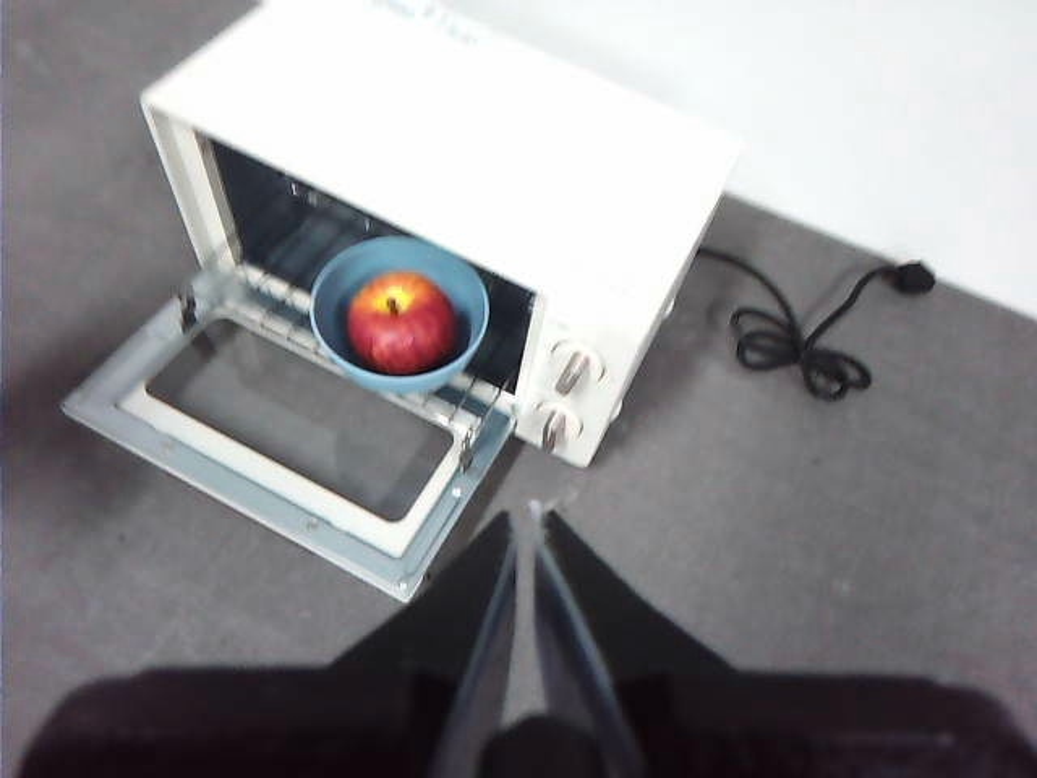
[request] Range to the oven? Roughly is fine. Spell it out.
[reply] Forty-eight centimetres.
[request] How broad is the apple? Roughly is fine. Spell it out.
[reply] Seven centimetres.
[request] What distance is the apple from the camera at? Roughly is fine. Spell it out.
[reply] Forty-eight centimetres.
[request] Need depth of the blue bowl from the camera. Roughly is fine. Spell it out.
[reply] Fifty-two centimetres.
